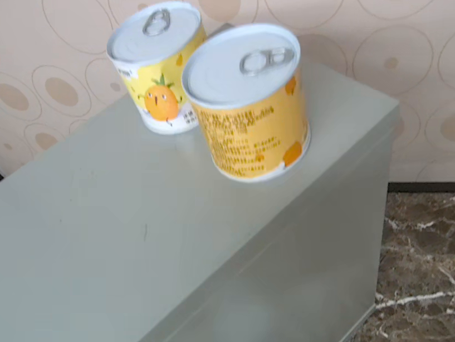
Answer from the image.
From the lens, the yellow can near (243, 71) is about 9 inches away.
